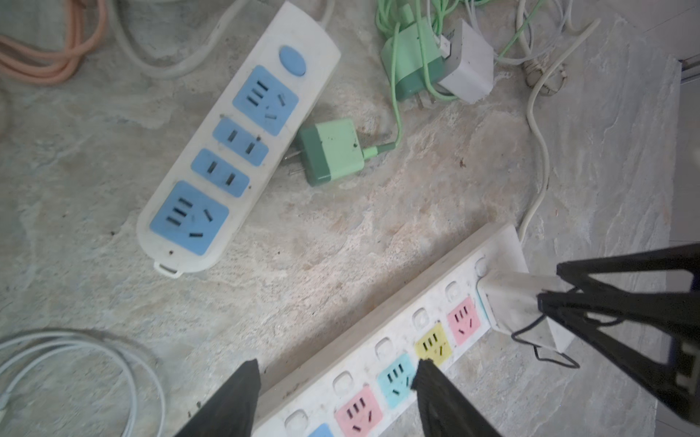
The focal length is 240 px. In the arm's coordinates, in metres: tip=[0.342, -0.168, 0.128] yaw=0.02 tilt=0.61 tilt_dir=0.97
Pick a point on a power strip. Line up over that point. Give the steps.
Power strip: pixel (198, 208)
Going straight down, the gripper lands at: (287, 296)
Gap right in the image ≈ -0.061 m
Gap up in the image ≈ 0.064 m
Image right, in the arm's axes = (cos(yaw), sin(yaw)) = (cos(0.02), sin(0.02)) = (1.000, 0.020)
Image up, in the arm's axes = (-sin(yaw), cos(yaw)) = (-0.020, 1.000)
Move = gap right × image right + gap up × image up = -0.061 × (1.000, 0.020) + 0.064 × (-0.020, 1.000) = (-0.062, 0.063) m
Goal = tip + move = (0.342, -0.168) + (-0.062, 0.063) = (0.280, -0.105) m
Length of the move = √((-0.062)² + 0.063²) = 0.088 m
Already lined up (within 0.02 m)? 0.088 ≥ 0.02, so no
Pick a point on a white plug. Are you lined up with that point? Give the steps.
White plug: pixel (467, 79)
Going straight down, the gripper lands at: (287, 296)
Gap right in the image ≈ 0.159 m
Gap up in the image ≈ 0.181 m
Image right, in the arm's axes = (cos(yaw), sin(yaw)) = (cos(0.02), sin(0.02)) = (1.000, 0.020)
Image up, in the arm's axes = (-sin(yaw), cos(yaw)) = (-0.020, 1.000)
Move = gap right × image right + gap up × image up = 0.159 × (1.000, 0.020) + 0.181 × (-0.020, 1.000) = (0.155, 0.184) m
Goal = tip + move = (0.342, -0.168) + (0.155, 0.184) = (0.497, 0.016) m
Length of the move = √(0.155² + 0.184²) = 0.241 m
Lined up (within 0.02 m)? 0.241 ≥ 0.02, so no
